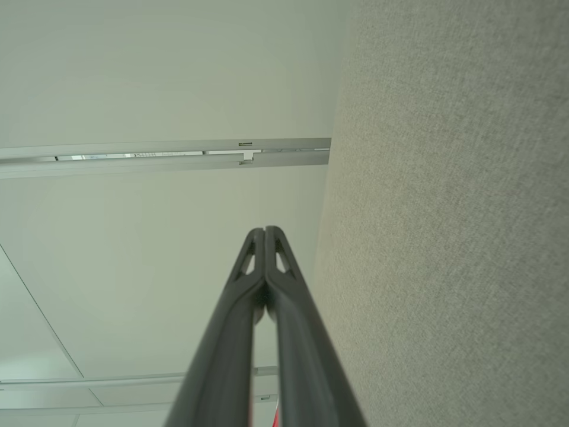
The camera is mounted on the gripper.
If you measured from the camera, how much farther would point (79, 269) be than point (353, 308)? 47.3 cm.
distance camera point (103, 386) Somewhere near 112.6 cm.
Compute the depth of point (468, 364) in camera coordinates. 18.1 cm from the camera.
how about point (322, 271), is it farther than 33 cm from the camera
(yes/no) Yes
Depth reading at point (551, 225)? Its depth is about 13.3 cm.
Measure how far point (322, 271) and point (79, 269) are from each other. Just about 75.6 cm.
